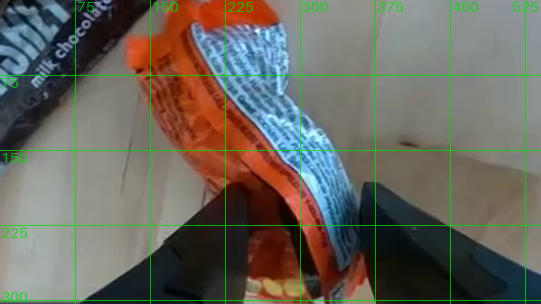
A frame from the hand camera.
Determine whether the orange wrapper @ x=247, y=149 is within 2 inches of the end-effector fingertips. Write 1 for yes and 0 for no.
1
